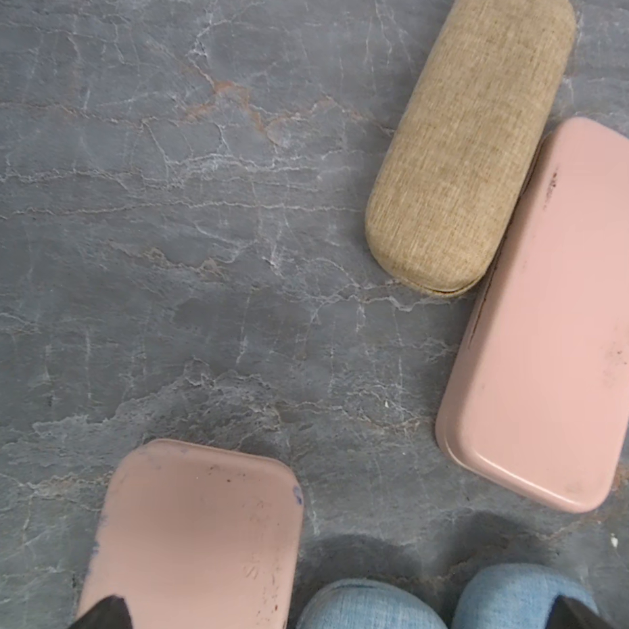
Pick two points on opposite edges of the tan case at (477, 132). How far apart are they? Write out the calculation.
True size ≈ 5.9 cm
Edge pixels: (408, 105), (534, 156)
Size in the image = √((534 − 408)² + (156 − 105)²) = 136 px
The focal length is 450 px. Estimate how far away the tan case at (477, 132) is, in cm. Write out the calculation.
Depth = focal length × true size ÷ size in the image = 450 × 5.9 ÷ 136 = 19.5 cm
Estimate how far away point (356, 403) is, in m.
0.20
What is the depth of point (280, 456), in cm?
19.4
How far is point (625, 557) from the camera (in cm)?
21.2
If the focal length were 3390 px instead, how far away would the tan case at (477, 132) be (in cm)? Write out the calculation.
Depth = focal length × true size ÷ size in the image = 3390 × 5.9 ÷ 136 = 147.1 cm
